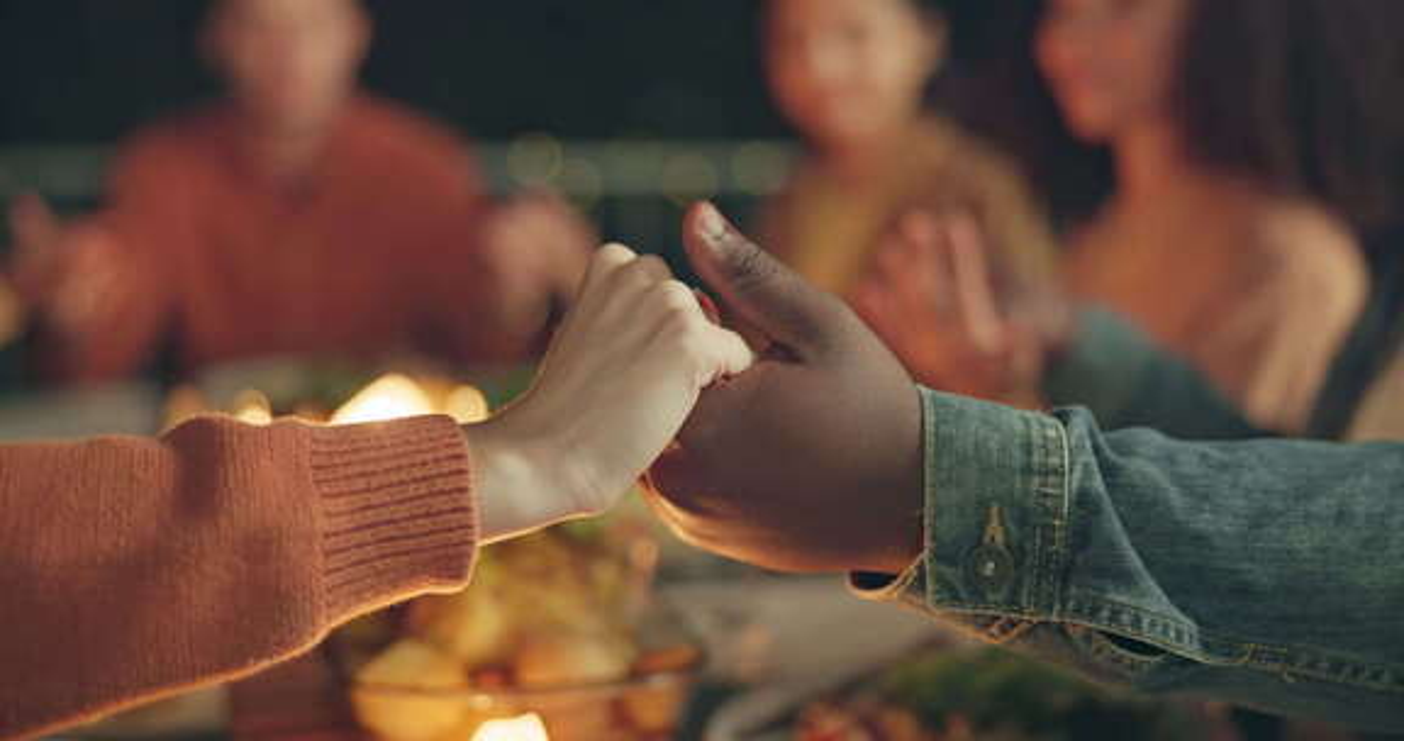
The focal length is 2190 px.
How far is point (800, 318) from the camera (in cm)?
104.2
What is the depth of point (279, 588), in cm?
95.2
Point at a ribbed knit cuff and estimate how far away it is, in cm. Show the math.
Pixel: (393, 513)
Opposite edges: (376, 608), (408, 420)
Size in pixels = √((408 - 376)² + (608 - 420)²) = 191 px
Actual size ≈ 8.5 cm
Depth = focal length × actual size / size in pixels = 2190 × 8.5 / 191 = 97.5 cm
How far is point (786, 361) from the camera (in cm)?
104.7
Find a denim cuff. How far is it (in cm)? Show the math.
Pixel: (988, 520)
Opposite edges: (976, 632), (1000, 408)
Size in pixels = √((1000 - 976)² + (632 - 408)²) = 225 px
Actual size ≈ 10.8 cm
Depth = focal length × actual size / size in pixels = 2190 × 10.8 / 225 = 105.1 cm
